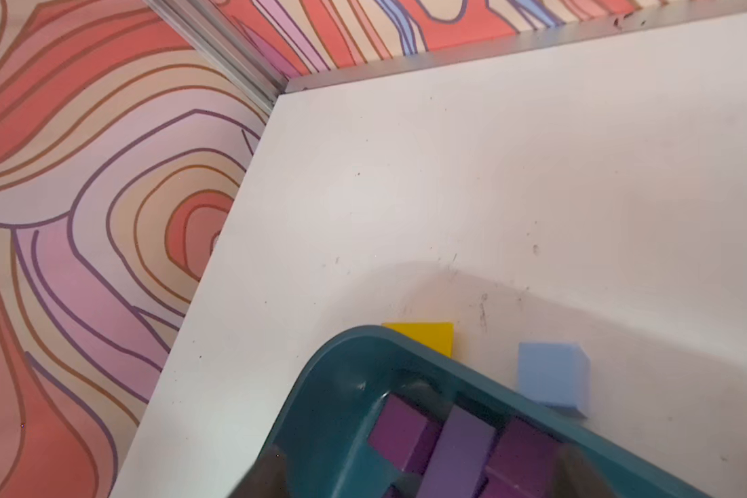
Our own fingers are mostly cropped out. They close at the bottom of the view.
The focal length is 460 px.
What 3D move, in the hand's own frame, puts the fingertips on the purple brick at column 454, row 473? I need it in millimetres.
right: 19 mm / down: 141 mm / forward: 101 mm

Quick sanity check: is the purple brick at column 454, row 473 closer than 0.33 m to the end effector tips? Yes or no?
yes

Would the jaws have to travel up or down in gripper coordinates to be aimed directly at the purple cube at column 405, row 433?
down

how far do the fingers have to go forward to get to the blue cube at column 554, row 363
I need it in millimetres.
118 mm

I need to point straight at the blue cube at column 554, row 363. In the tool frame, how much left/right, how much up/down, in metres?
right: 0.070 m / down: 0.082 m

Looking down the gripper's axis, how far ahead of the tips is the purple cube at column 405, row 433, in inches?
4.6 in

